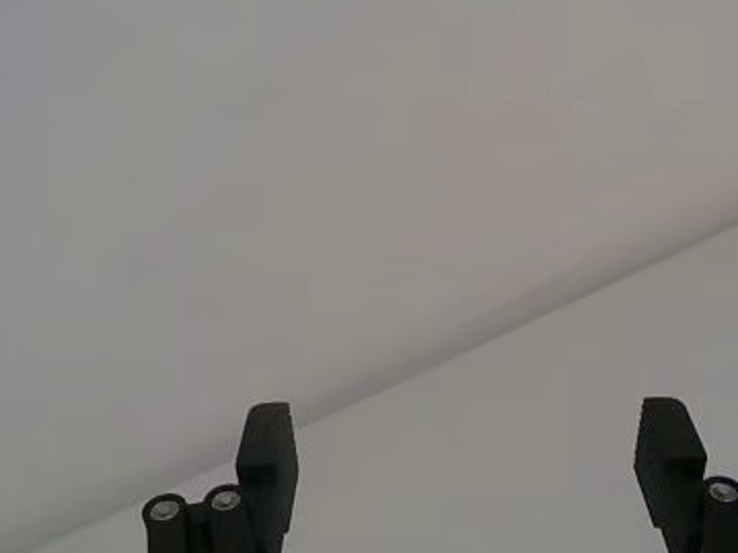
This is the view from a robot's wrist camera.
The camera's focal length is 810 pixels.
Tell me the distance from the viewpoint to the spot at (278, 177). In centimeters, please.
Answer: Looking through the camera, the spot at (278, 177) is about 40.2 centimeters away.
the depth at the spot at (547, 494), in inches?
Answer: The camera sees the spot at (547, 494) at a depth of 13.1 inches.
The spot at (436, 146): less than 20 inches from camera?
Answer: Yes.
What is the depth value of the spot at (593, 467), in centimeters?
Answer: The estimated depth of the spot at (593, 467) from the camera is 34.1 centimeters.
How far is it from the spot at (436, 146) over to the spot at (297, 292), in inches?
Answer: The 3D distance between the spot at (436, 146) and the spot at (297, 292) comes to 4.1 inches.
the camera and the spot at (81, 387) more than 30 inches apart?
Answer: No.
